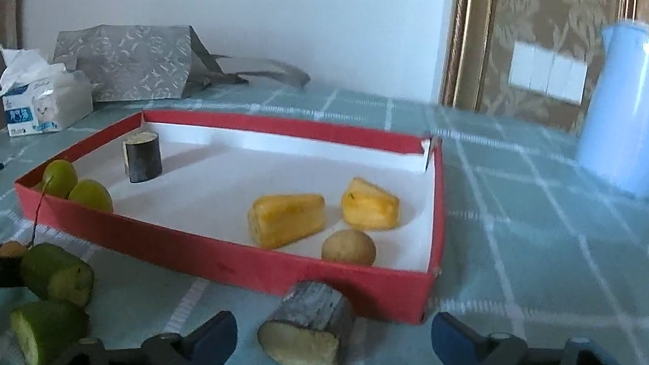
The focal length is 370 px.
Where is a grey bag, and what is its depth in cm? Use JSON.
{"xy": [126, 61], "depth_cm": 47.6}
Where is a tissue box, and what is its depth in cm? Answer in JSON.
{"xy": [46, 105], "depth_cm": 38.0}
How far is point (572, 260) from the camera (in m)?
0.24
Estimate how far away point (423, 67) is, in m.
0.73
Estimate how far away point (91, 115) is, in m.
0.47
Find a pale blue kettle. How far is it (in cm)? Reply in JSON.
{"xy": [634, 119], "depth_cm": 35.0}
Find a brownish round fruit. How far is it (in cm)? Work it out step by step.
Pixel: (350, 245)
Endpoints: (323, 242), (376, 249)
Span in pixels = sqrt((376 - 323)**2 + (249 - 242)**2) = 53 px
Physical span ~ 2.9 cm
Depth = focal length * physical span / span in pixels = 370 * 2.9 / 53 = 20.2 cm
